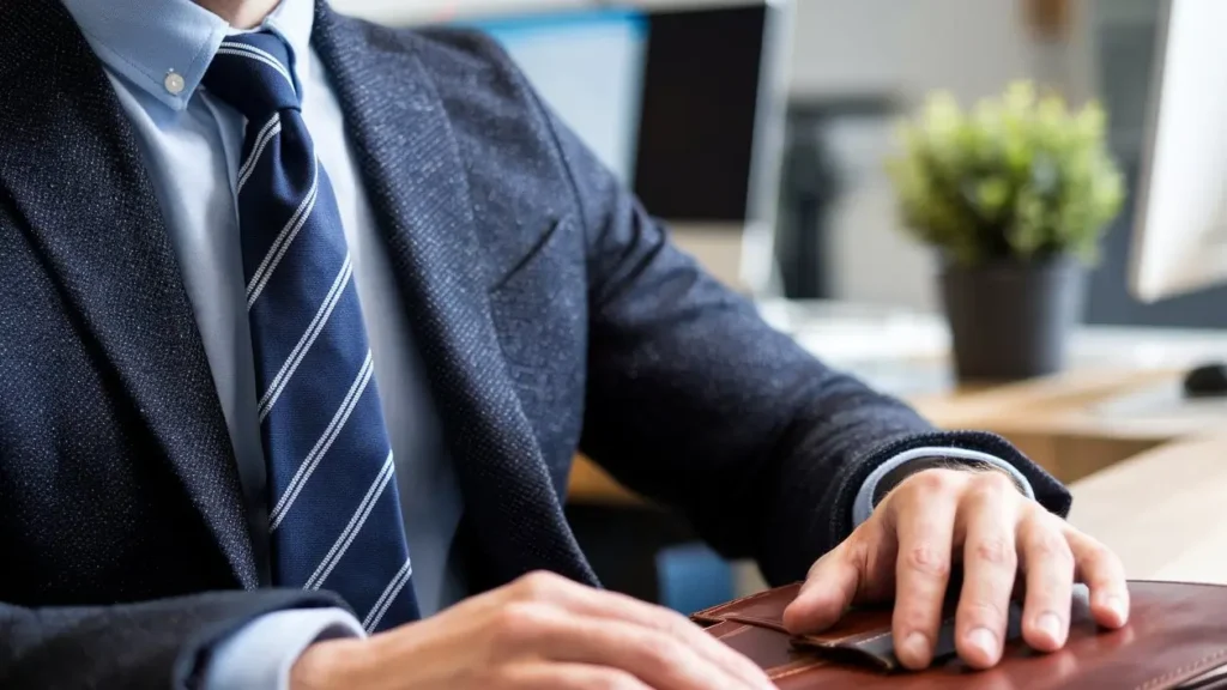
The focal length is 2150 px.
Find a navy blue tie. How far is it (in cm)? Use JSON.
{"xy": [312, 352], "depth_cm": 112.4}
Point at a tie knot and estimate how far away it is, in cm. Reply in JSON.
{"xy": [253, 76], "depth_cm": 115.9}
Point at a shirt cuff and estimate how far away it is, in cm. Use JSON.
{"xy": [928, 453], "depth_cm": 114.1}
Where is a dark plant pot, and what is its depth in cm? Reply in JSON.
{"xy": [1013, 316], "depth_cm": 182.5}
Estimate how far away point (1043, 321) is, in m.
1.833
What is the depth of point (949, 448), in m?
1.144
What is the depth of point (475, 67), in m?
1.364
